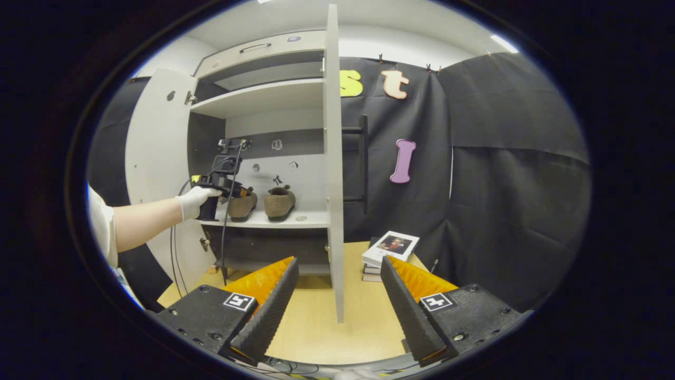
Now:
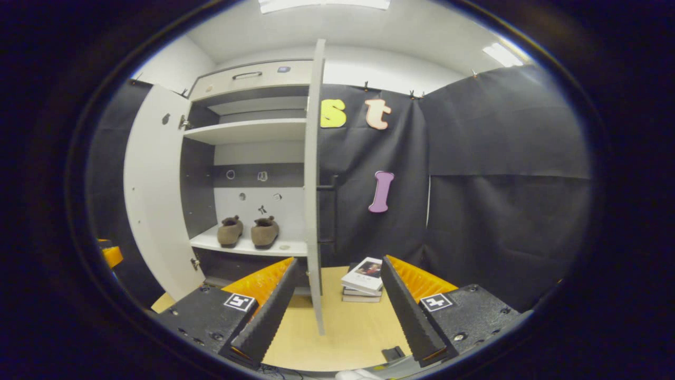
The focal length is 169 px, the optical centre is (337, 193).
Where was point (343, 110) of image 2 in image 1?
[358, 79]
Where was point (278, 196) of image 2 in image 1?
[294, 164]
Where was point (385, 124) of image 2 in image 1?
[403, 94]
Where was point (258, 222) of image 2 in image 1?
[272, 192]
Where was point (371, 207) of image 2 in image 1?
[392, 177]
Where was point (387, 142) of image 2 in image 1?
[407, 112]
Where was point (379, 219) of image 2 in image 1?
[401, 190]
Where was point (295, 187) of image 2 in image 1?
[313, 154]
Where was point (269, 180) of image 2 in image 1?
[284, 149]
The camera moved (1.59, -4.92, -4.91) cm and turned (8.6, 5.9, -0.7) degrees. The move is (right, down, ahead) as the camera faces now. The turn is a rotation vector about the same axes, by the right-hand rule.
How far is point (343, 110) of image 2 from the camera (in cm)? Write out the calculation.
In image 1: (358, 79)
Lens distortion: too large to triangulate
Depth ≈ 102.5 cm
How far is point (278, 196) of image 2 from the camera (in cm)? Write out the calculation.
In image 1: (294, 164)
Lens distortion: small
Corrected for the turn = (294, 164) rotated by (-8.6, -5.9, 0.7) degrees = (276, 189)
Shift in y = 189 − 196 = -7 px, too small to triangulate
Depth ≈ 74.0 cm
